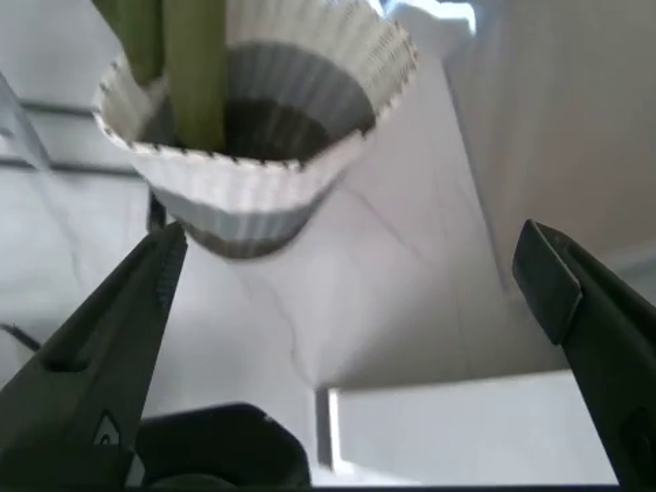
From the viewpoint of this photo, pixel [353, 114] is 100.8 cm away.
Looking through the camera, pixel [23, 272] is about 86.5 cm away.
The nearer to the camera, of pixel [212, 286] and pixel [537, 194], is pixel [212, 286].
